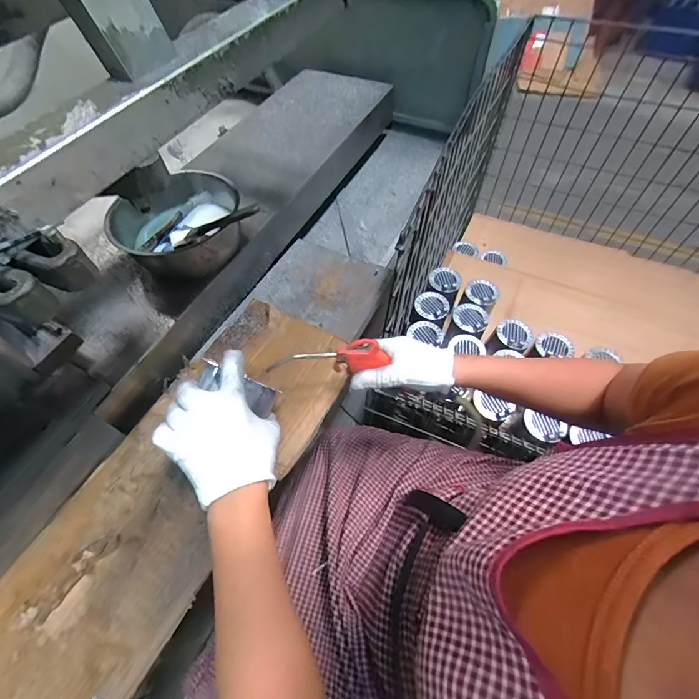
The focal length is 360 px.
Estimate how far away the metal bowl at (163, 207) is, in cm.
56.7
